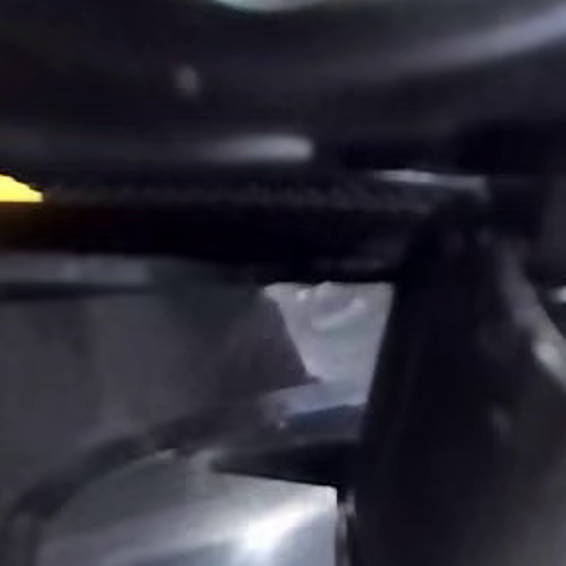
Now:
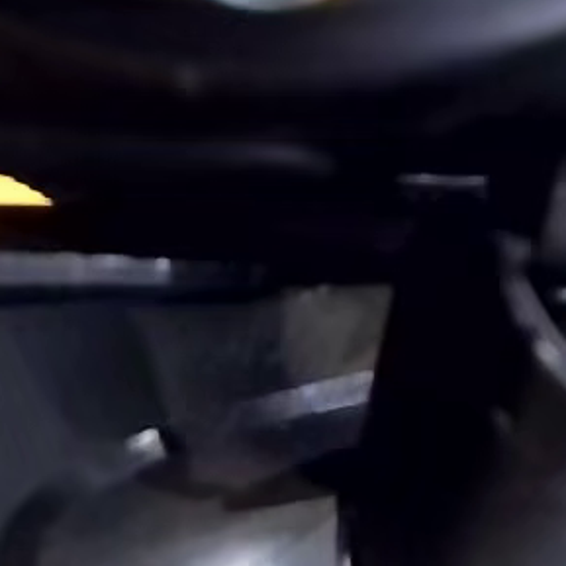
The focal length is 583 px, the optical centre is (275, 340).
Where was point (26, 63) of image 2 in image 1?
on the gripper
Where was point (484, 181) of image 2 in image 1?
on the gripper
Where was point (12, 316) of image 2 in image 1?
on the gripper
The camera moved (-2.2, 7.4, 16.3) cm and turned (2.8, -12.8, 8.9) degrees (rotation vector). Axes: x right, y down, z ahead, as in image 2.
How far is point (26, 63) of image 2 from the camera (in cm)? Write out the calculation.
Match in image 1: it moves with the camera, so can't triangulate
Depth ≈ 4.8 cm
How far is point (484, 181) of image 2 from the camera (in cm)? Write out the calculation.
Match in image 1: it moves with the camera, so can't triangulate
Depth ≈ 5.4 cm
